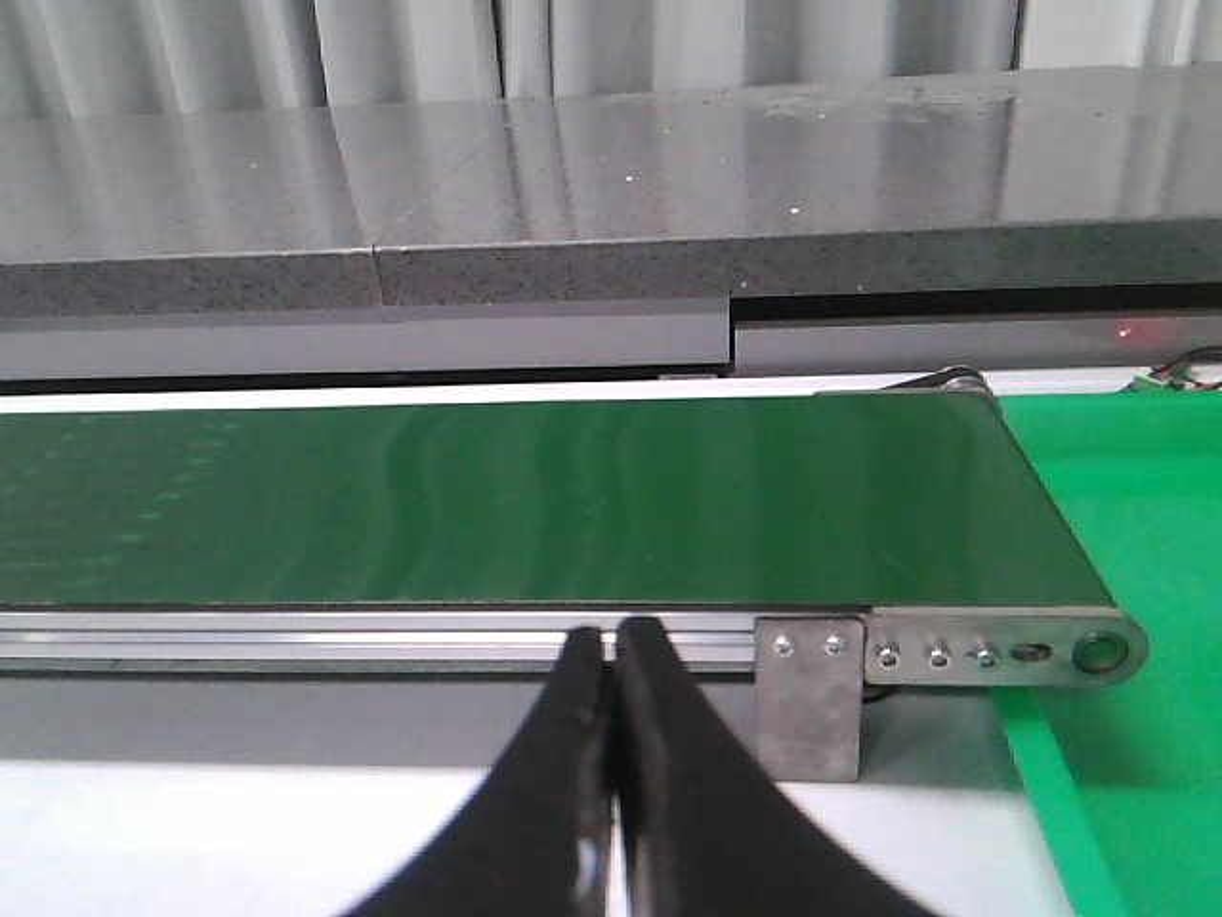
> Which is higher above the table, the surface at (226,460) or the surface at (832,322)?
the surface at (226,460)
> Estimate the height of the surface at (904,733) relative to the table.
0 millimeters
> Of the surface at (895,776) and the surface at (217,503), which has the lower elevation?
the surface at (895,776)
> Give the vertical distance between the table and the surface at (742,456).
71 millimeters
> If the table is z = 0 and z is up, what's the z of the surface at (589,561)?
71 millimeters
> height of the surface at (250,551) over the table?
72 millimeters
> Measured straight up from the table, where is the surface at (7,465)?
75 millimeters
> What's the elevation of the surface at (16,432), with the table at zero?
75 millimeters
